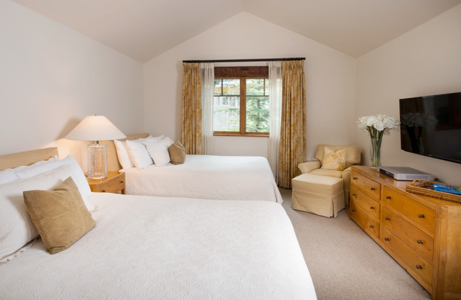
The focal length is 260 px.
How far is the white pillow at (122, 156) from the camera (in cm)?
334.2
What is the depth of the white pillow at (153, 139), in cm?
409.0
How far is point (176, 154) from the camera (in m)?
3.646
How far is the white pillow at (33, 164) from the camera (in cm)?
199.3
